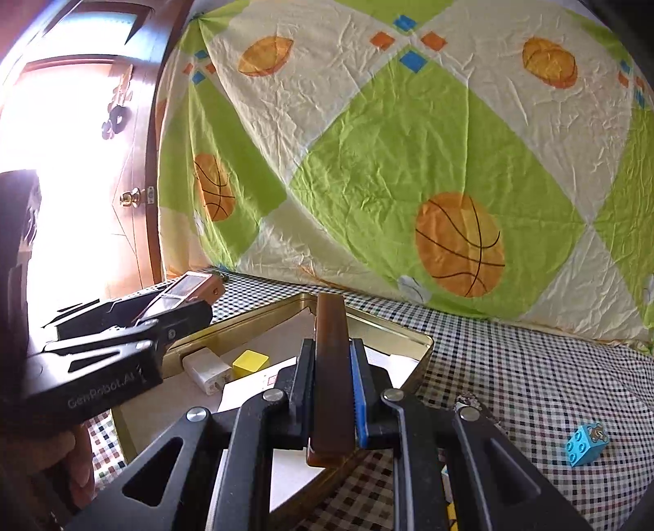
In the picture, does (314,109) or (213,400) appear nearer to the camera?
(213,400)

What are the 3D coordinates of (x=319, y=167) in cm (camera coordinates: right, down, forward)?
(-1.9, -19.3, 39.4)

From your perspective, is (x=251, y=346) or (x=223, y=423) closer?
(x=223, y=423)

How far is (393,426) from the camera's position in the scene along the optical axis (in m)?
0.067

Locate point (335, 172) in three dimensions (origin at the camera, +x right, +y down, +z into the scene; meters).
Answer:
(0.010, -0.179, 0.386)

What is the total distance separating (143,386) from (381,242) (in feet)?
1.235

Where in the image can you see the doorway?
[61,163]

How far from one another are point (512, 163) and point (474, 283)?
20.2 centimetres

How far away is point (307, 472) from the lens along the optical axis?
0.471 ft

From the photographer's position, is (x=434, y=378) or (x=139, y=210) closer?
(x=434, y=378)

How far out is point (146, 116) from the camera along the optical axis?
19.11 inches

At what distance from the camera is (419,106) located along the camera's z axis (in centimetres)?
29.9

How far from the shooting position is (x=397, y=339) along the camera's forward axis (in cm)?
27.6

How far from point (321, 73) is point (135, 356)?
480 millimetres

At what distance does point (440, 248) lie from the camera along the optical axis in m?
0.355

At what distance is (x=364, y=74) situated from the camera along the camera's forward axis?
0.310 meters

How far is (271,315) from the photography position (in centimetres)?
32.0

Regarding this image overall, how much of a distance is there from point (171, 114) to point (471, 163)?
71.8 cm
